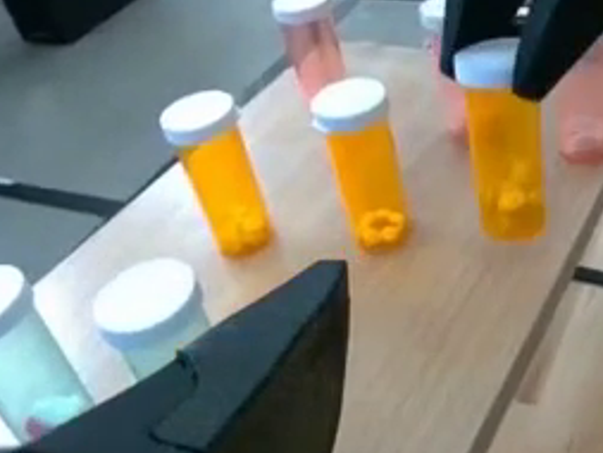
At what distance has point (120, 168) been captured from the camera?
243.6 centimetres

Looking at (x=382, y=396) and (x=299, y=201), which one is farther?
(x=299, y=201)

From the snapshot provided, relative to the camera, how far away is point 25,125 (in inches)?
111.02

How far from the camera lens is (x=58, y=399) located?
25.8 cm

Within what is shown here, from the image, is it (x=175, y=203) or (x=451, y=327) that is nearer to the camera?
(x=451, y=327)

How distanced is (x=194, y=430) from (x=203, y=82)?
2.769 m

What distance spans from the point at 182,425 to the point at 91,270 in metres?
0.277

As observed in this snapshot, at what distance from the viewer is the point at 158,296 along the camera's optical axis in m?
0.212

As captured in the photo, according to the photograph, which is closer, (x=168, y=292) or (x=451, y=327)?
(x=168, y=292)

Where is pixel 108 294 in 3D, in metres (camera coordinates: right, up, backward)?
(-0.050, -0.018, -0.221)

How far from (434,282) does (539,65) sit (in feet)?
0.317

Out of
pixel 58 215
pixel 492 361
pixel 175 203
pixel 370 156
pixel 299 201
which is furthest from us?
pixel 58 215

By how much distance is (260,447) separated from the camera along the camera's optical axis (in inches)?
2.79

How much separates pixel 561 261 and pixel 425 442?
83 millimetres

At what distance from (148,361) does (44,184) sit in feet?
7.760

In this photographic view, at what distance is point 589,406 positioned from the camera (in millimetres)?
381

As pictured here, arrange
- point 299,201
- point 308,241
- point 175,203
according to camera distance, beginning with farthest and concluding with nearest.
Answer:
point 175,203 → point 299,201 → point 308,241

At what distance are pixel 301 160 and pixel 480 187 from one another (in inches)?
4.27

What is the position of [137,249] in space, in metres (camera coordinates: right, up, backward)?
(-0.066, -0.009, -0.337)

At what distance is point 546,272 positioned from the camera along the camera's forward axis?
0.259 meters

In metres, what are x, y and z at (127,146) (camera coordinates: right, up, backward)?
(-0.528, 0.254, -2.536)

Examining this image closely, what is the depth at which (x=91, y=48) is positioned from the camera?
10.620 ft

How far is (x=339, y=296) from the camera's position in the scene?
3.82 inches
